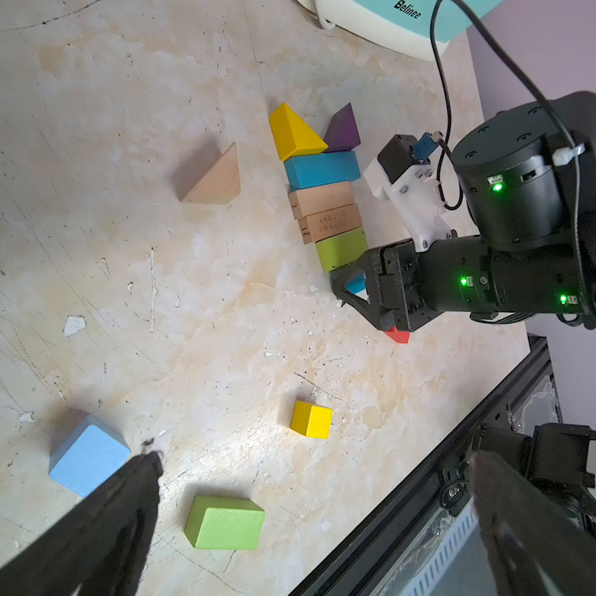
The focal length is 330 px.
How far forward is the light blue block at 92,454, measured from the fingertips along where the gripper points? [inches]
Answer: 2.7 inches
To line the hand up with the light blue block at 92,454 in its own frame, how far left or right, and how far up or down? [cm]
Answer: left by 12.5 centimeters / down by 8.0 centimeters
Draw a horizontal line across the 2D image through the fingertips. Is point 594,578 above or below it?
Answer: below
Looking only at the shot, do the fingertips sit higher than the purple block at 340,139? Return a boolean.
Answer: false
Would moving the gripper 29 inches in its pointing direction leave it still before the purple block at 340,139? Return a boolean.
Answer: false
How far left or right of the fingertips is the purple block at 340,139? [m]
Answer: right by 0.033 meters
